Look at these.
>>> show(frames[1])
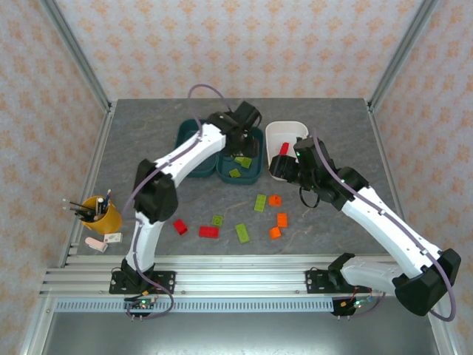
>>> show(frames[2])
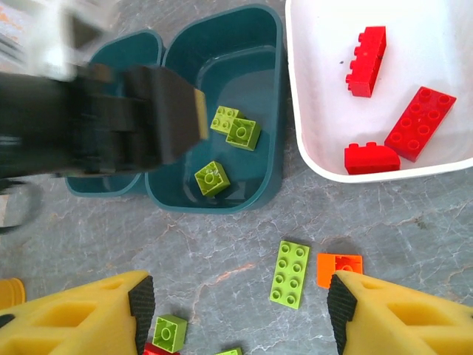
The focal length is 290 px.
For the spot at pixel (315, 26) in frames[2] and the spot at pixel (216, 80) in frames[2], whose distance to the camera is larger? spot at pixel (216, 80) in frames[2]
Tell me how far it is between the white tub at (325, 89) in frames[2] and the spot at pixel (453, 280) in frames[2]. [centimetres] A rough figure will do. 23
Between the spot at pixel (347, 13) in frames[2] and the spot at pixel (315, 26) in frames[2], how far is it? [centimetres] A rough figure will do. 4
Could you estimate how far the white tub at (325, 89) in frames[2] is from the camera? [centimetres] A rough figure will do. 33
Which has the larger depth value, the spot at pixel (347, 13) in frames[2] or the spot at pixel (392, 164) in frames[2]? spot at pixel (347, 13) in frames[2]
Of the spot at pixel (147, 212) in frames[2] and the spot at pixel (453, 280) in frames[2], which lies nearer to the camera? spot at pixel (453, 280) in frames[2]
